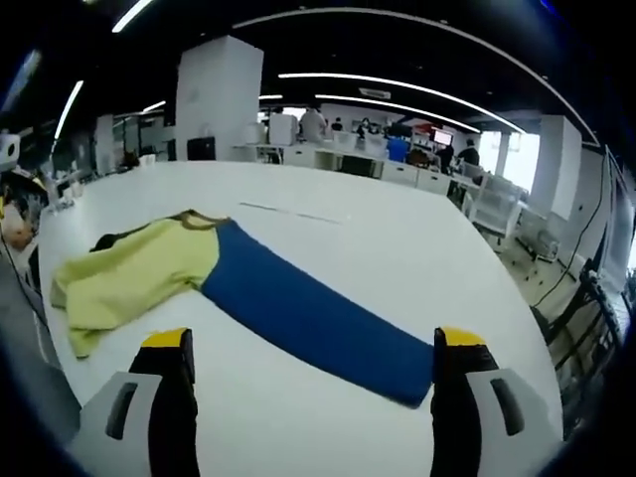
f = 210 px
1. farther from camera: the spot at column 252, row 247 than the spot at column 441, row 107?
no
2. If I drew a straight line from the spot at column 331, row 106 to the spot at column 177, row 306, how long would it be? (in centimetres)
759.0 cm
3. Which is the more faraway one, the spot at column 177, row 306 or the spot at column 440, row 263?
the spot at column 440, row 263
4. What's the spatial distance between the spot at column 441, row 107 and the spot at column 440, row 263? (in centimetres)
724.1 cm
